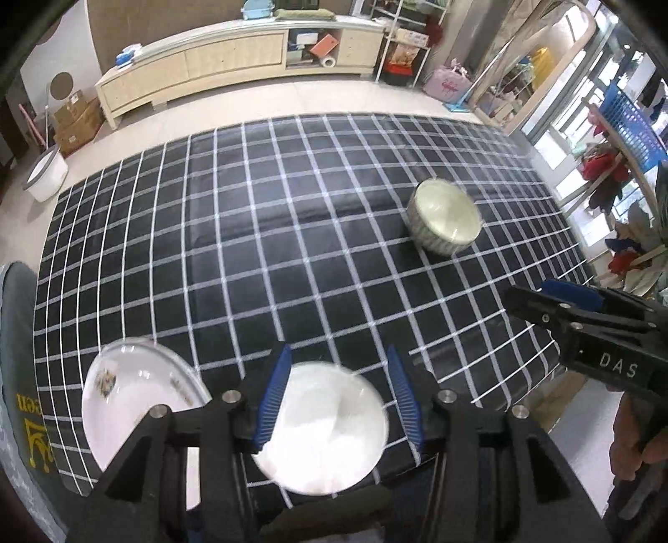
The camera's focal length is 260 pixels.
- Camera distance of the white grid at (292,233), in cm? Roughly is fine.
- 31 cm.
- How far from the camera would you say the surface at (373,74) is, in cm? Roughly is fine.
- 129 cm.
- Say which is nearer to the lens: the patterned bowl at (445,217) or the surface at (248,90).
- The patterned bowl at (445,217).
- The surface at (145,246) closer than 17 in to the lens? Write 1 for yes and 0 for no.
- 1
